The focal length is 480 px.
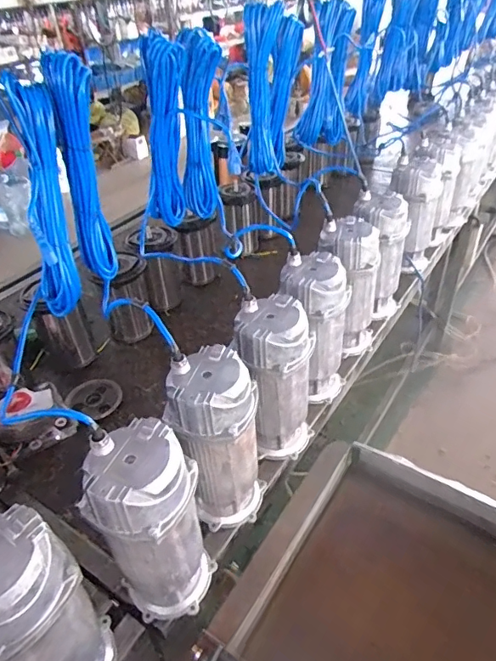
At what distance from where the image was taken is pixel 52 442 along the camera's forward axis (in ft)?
3.257

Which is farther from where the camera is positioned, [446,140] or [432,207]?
[446,140]

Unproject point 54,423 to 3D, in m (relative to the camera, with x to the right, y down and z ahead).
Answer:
(-0.415, 0.200, 1.016)

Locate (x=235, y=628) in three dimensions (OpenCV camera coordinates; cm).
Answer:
(-1.9, 43.7, 70.6)

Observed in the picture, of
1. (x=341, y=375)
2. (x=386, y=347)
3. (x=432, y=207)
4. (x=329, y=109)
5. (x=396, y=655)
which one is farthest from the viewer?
(x=386, y=347)

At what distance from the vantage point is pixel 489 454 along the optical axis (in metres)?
1.960

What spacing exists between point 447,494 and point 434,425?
1227mm

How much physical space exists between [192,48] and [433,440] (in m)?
1.723

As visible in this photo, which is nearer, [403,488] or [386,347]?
[403,488]

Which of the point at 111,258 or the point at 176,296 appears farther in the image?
the point at 176,296

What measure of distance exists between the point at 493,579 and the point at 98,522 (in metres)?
0.689

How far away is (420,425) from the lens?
205.4 centimetres

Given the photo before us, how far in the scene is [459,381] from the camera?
2144mm

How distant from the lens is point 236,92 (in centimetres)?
170.2

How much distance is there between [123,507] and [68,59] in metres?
0.644

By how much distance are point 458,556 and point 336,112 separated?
123.2 centimetres

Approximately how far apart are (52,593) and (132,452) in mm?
167

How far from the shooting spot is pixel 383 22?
5.997 feet

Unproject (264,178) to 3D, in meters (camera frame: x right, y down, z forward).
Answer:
(0.053, -0.497, 1.574)

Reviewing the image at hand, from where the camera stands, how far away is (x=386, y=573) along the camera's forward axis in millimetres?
889

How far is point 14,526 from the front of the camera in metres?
0.510

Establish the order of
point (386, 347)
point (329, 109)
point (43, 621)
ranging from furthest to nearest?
point (386, 347)
point (329, 109)
point (43, 621)

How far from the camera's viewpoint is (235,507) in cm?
81.1
